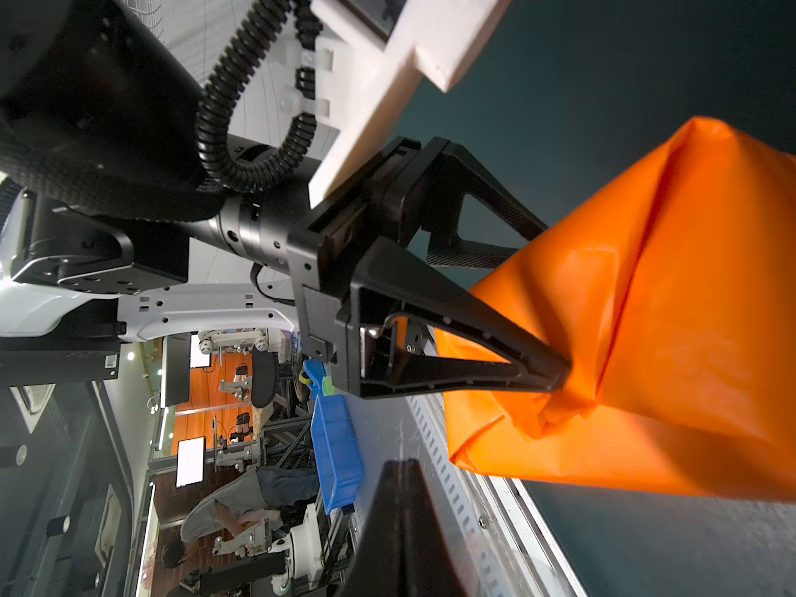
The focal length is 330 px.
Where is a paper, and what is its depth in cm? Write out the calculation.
Pixel: (708, 336)
Endpoints: (650, 491), (674, 135)
Apparent size = √((674 − 650)² + (491 − 135)²) = 357 px
Actual size ≈ 9.9 cm
Distance = focal length × actual size ÷ apparent size = 330 × 9.9 ÷ 357 = 9.2 cm
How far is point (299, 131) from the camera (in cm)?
13.4
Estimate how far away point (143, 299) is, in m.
0.353
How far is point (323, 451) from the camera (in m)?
0.740
